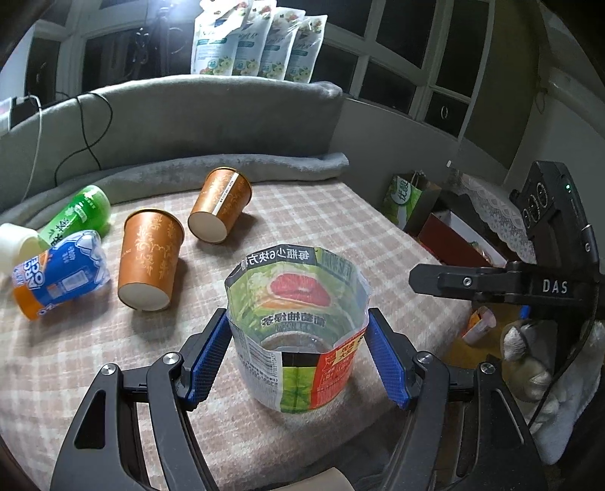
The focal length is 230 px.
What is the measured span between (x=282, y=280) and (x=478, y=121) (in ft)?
3.43

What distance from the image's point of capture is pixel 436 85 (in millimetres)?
1284

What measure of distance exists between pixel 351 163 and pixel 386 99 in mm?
1273

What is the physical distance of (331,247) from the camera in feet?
1.04

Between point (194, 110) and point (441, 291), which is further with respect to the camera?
point (194, 110)

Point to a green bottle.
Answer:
(75,219)

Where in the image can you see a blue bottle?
(56, 272)

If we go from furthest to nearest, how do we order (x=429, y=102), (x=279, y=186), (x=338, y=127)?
(x=429, y=102) > (x=338, y=127) > (x=279, y=186)

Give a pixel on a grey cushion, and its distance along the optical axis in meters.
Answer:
[189, 124], 0.327 meters

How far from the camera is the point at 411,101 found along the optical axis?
56.70 inches

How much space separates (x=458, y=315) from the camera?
10.08 inches

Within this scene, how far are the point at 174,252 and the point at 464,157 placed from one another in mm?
1137

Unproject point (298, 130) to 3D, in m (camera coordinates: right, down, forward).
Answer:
(0.000, -0.252, 0.441)

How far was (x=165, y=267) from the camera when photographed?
0.18m

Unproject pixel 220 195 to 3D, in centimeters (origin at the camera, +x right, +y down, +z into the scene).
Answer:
(-9.2, -6.6, 25.9)

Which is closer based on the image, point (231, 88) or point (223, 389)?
point (223, 389)

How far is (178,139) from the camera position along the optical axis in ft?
1.09

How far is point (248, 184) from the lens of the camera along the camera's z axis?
0.30 meters

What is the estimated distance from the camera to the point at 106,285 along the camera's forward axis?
19.3cm

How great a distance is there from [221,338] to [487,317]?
0.69 m
